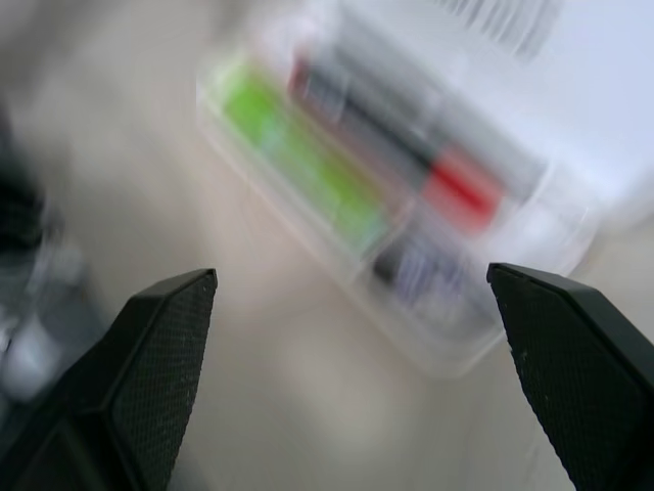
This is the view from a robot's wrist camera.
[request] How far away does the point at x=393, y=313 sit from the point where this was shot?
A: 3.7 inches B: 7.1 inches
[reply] B: 7.1 inches
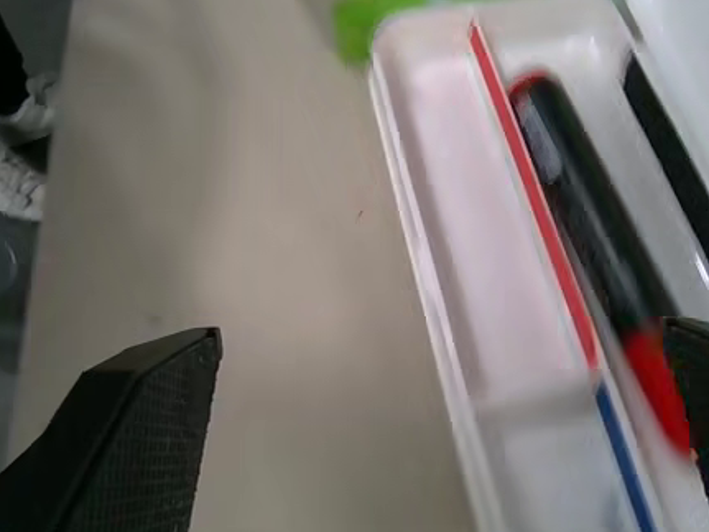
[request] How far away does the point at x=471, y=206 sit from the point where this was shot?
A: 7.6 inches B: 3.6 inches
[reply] A: 7.6 inches
